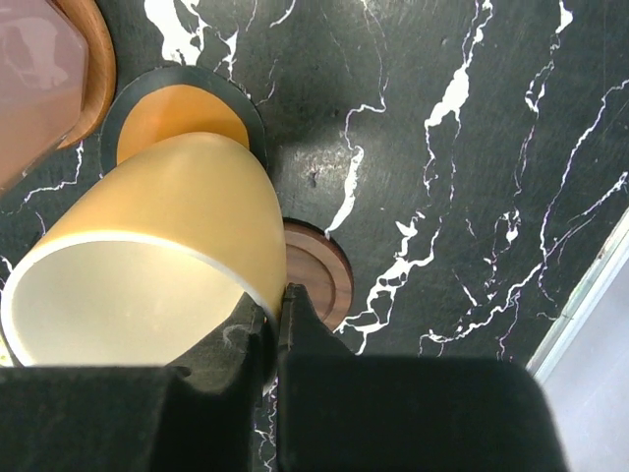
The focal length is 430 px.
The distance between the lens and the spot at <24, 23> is 12.7 centimetres.
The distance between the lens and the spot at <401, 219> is 22.9 centimetres.
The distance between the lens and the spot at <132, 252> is 15.8 centimetres.
